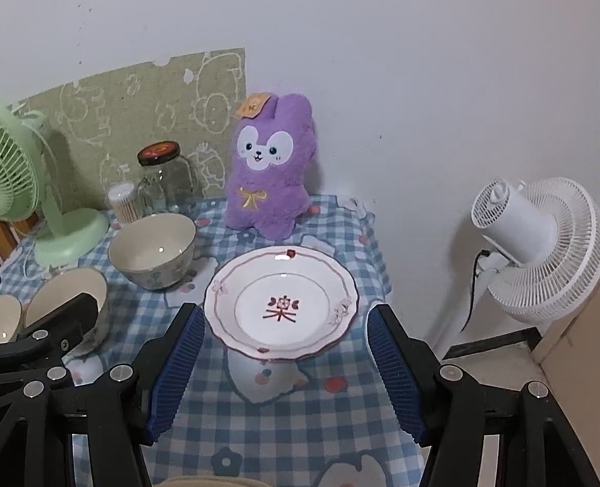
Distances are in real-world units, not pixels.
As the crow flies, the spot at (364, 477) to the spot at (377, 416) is 6.4 centimeters.
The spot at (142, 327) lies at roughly 35.5 centimeters from the camera.
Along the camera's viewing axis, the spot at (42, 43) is 34.8 centimeters out.
